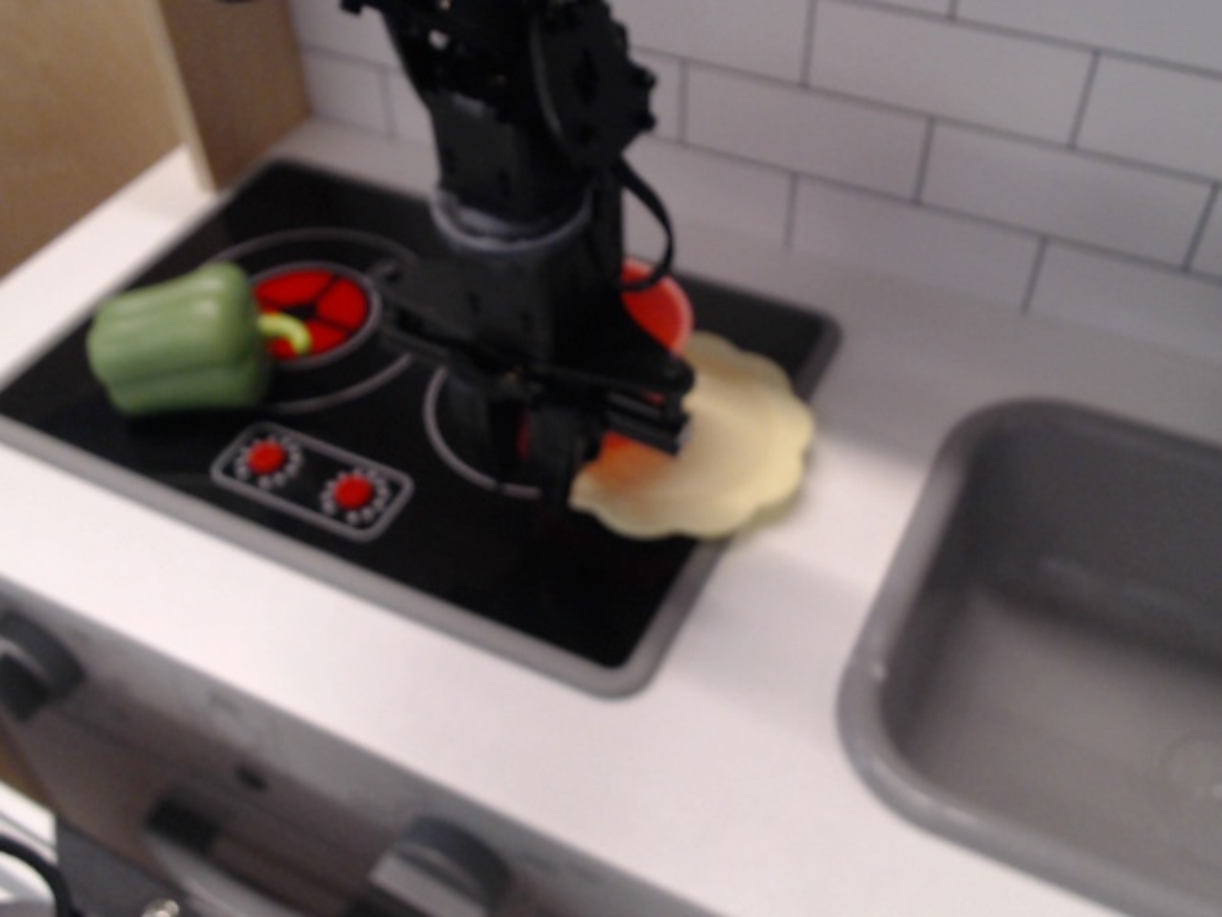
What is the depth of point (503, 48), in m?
0.23
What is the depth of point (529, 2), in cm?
22.9
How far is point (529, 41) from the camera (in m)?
0.24
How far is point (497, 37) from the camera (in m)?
0.24
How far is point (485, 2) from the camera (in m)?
0.22
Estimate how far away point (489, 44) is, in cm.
22.6
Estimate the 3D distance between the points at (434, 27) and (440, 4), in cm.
0.5
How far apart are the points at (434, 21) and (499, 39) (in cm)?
2.2
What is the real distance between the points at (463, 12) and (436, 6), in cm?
0.5
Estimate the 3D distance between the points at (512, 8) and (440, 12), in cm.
1.9
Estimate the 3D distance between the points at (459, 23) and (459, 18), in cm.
0.2
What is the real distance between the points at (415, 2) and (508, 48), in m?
0.03
